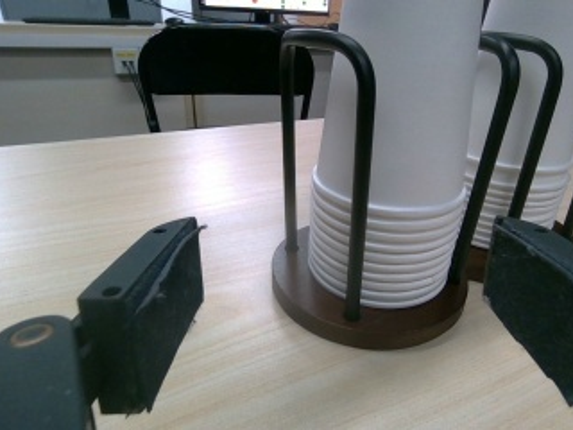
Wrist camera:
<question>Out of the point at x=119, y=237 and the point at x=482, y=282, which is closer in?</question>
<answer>Comparing how far the point at x=119, y=237 and the point at x=482, y=282 are from the camera, the nearer is the point at x=482, y=282.</answer>
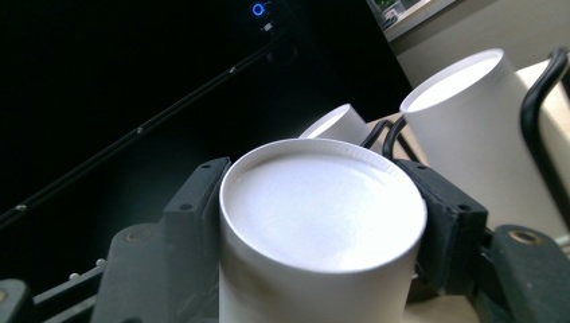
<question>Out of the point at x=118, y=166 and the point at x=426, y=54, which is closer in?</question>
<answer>Comparing how far the point at x=118, y=166 and the point at x=426, y=54 are from the camera, the nearer is the point at x=118, y=166.</answer>
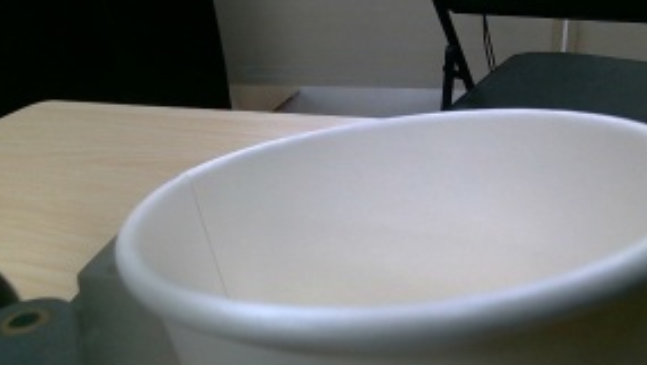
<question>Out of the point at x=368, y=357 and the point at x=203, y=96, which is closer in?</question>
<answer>Comparing how far the point at x=368, y=357 and the point at x=203, y=96 are from the camera, the nearer is the point at x=368, y=357.</answer>
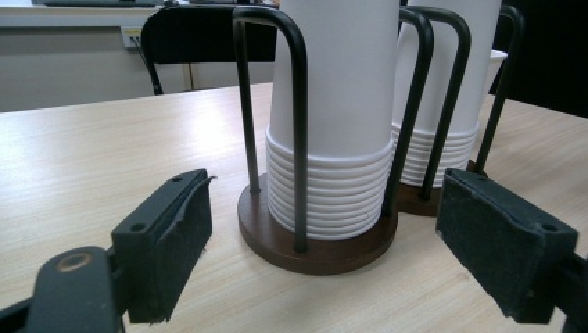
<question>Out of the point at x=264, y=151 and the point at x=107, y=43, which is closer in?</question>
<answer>Comparing how far the point at x=264, y=151 and the point at x=107, y=43 are from the camera, the nearer is the point at x=264, y=151.</answer>
